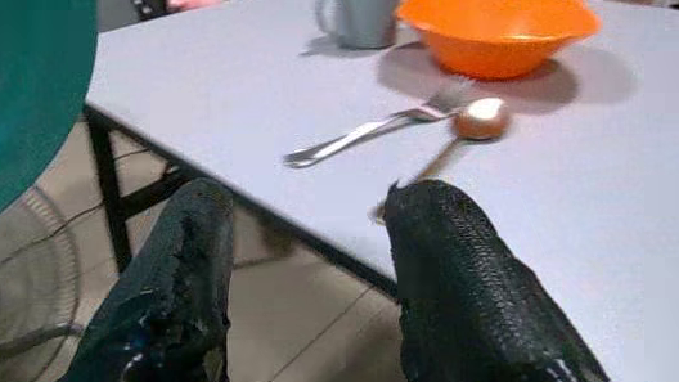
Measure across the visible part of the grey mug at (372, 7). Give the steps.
Actual size ≈ 7.1 cm
Endpoints: (331, 7), (396, 7)
Size in pixels = 396 − 331 = 65 px
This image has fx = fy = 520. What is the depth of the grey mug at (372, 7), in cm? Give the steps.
Distance = focal length × actual size ÷ size in pixels = 520 × 7.1 ÷ 65 = 56.8 cm
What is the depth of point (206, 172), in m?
0.38
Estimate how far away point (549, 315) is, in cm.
6.1
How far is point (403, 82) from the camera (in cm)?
50.4
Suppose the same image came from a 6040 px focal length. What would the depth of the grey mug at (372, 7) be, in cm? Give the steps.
Distance = focal length × actual size ÷ size in pixels = 6040 × 7.1 ÷ 65 = 659.8 cm
